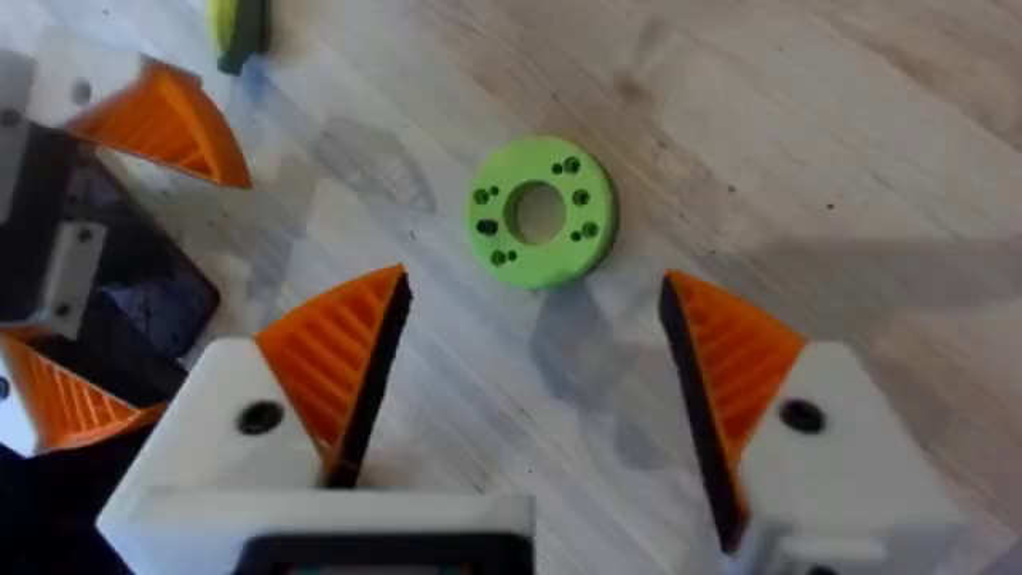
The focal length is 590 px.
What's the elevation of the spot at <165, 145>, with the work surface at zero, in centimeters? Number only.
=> 16
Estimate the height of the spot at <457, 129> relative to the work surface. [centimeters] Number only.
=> 0
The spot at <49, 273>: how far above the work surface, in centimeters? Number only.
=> 15
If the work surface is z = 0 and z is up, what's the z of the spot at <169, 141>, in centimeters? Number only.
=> 16
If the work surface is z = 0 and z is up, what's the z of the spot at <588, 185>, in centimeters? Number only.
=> 2
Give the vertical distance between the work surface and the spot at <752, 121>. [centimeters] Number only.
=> 0
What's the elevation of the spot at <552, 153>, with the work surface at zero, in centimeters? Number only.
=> 2
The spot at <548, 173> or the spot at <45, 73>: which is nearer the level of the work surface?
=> spot at <548, 173>
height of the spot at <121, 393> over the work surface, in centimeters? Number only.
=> 16
